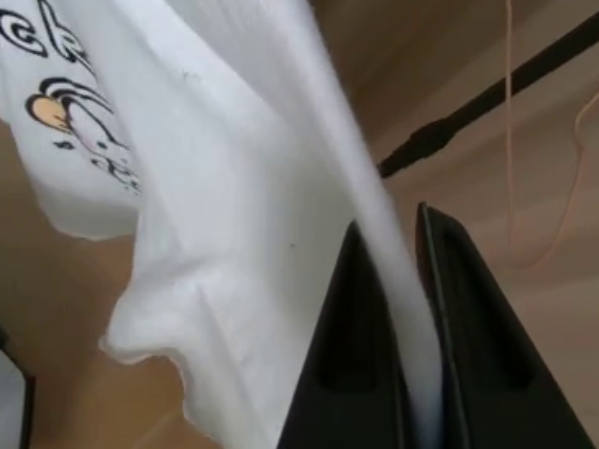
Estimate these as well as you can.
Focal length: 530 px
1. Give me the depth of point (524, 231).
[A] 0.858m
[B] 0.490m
A
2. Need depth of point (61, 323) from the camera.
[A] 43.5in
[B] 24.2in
A
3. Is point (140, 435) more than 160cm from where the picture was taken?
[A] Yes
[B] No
B
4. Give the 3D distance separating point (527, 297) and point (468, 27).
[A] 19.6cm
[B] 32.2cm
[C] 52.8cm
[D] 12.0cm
C
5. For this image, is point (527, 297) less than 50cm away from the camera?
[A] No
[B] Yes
A
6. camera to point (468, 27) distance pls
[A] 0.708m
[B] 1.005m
A
